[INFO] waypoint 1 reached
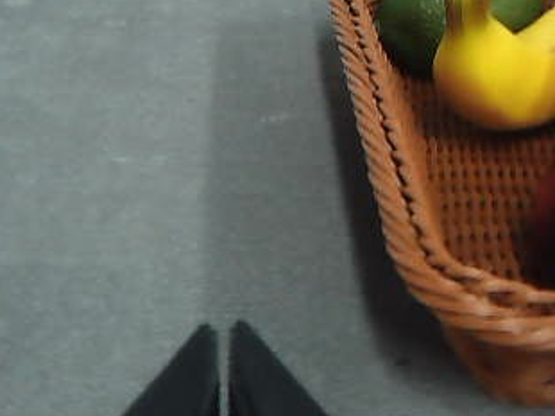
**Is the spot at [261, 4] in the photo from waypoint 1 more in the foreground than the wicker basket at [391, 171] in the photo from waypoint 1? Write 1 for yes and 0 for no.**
0

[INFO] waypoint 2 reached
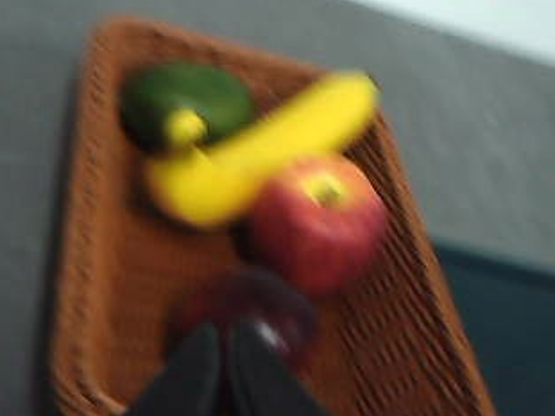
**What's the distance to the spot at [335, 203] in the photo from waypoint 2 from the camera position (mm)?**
413 mm.

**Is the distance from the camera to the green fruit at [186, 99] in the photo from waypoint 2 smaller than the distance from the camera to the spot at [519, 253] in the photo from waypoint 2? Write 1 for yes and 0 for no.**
1

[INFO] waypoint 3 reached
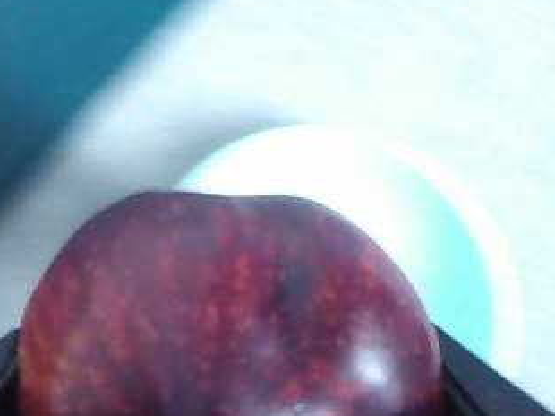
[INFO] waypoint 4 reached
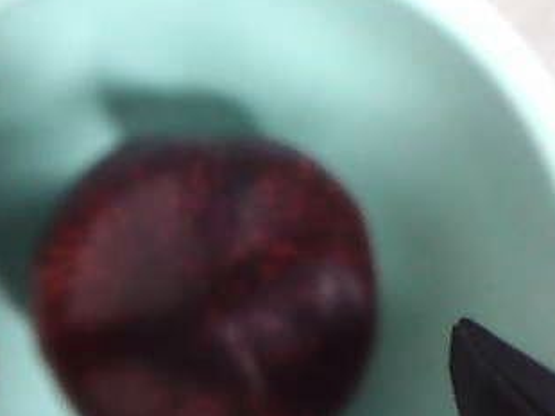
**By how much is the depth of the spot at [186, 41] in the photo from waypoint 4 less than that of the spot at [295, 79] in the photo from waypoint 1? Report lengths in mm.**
281 mm.

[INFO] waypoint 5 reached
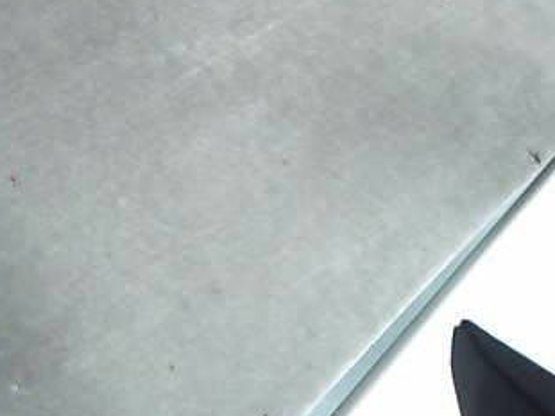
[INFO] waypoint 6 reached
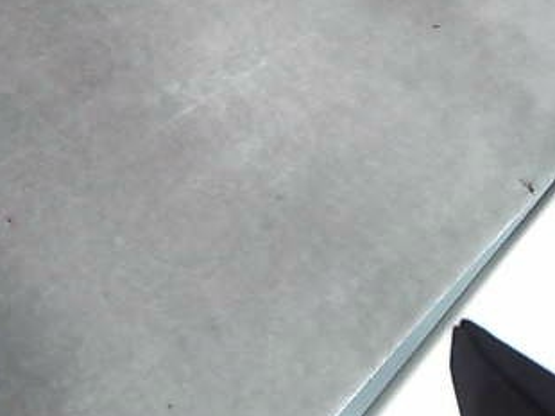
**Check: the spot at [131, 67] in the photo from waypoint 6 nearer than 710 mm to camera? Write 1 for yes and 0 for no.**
1

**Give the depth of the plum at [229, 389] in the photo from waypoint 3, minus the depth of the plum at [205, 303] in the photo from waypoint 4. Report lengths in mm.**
-25 mm.

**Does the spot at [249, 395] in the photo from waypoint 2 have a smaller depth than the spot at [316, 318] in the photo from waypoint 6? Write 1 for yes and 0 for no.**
1

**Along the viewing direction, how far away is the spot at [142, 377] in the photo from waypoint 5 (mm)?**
312 mm.

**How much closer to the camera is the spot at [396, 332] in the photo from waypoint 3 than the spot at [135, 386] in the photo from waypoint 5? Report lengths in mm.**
207 mm.

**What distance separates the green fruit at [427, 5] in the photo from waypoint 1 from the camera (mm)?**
392 mm.

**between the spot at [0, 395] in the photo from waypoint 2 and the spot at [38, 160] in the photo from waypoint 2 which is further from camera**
The spot at [38, 160] in the photo from waypoint 2.

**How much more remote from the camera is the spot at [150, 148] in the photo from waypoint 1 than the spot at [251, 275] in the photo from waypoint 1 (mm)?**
68 mm.

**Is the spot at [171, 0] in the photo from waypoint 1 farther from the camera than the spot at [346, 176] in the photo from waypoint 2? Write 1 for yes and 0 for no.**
1

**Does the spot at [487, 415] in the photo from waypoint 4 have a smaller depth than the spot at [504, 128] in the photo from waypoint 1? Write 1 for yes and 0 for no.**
1

